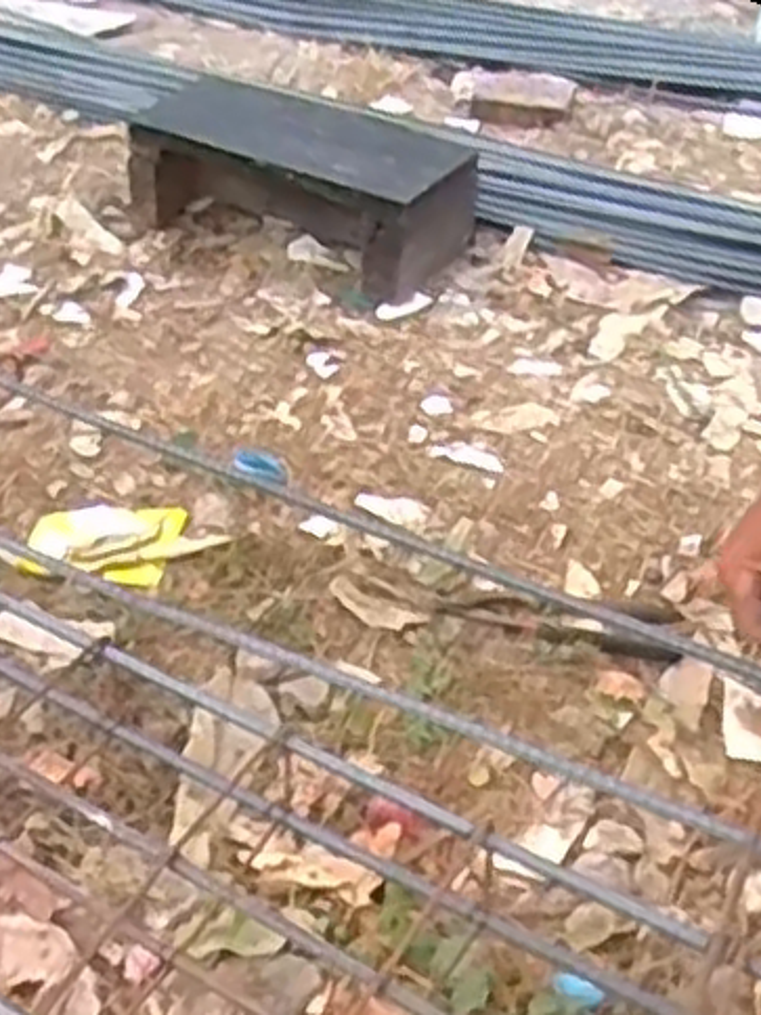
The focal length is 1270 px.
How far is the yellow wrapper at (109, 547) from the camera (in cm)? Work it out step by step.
Endpoints: (9, 557), (163, 562)
Physical size ≈ 14.9 cm
Size in the image = √((163 − 9)² + (562 − 557)²) = 154 px
Depth = focal length × physical size ÷ size in the image = 1270 × 14.9 ÷ 154 = 122.9 cm
